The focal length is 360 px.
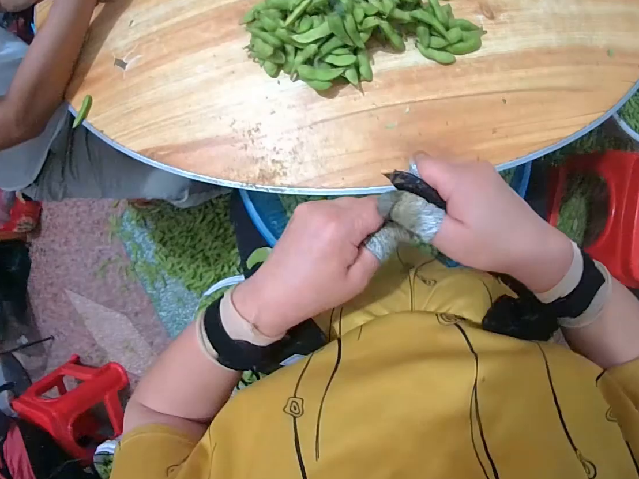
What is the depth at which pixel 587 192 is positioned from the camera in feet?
3.166

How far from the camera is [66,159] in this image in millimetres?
571

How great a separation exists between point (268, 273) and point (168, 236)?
1.066 meters

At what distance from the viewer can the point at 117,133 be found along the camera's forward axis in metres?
0.358

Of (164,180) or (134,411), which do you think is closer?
(134,411)

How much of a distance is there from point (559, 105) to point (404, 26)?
177 mm

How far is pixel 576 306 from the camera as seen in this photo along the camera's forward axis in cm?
21.7

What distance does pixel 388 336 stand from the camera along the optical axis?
264mm

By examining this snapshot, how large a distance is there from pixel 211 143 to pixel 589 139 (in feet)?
3.518

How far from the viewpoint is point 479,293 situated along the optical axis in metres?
0.321

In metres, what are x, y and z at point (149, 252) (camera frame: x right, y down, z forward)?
(-0.649, 0.064, 1.251)

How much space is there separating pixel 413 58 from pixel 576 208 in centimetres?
103.7

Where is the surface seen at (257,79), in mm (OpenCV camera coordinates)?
(-63, -158, 324)

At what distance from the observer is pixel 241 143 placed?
33.2 centimetres

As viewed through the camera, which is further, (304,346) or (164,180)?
(164,180)

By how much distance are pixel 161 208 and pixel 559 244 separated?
124.4 centimetres

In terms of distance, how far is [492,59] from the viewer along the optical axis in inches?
11.20

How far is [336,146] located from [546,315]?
23.4 centimetres

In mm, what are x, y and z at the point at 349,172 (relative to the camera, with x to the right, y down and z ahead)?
(27, -60, 319)

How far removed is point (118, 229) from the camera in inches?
49.51

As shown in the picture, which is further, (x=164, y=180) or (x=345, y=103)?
(x=164, y=180)
